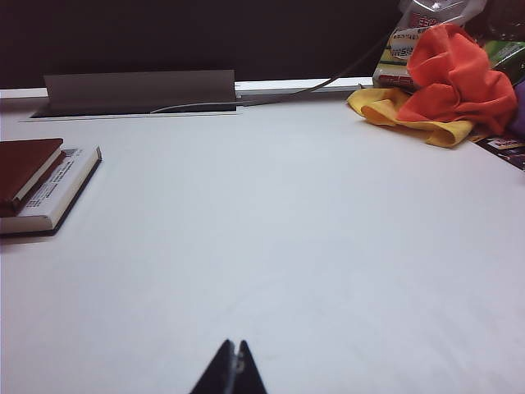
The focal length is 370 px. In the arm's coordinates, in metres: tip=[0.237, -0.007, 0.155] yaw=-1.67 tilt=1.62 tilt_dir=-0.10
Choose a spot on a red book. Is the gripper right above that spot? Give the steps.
Red book: at (28, 162)
Spot straight below the gripper: below the picture
Error right in the picture ≈ -0.264 m
Error up in the picture ≈ 0.305 m
Picture right, in the arm's axes = (cos(yaw), sin(yaw)) = (cos(-1.67), sin(-1.67)) = (-0.099, -0.995)
Picture up, in the arm's axes = (-sin(yaw), cos(yaw)) = (0.995, -0.099)
Move = error right × picture right + error up × picture up = -0.264 × (-0.099, -0.995) + 0.305 × (0.995, -0.099) = (0.330, 0.232) m
New position = tip + move = (0.237, -0.007) + (0.330, 0.232) = (0.567, 0.225) m
Length of the move = √(0.330² + 0.232²) = 0.403 m
Lined up (within 0.02 m)? 0.403 ≥ 0.02, so no
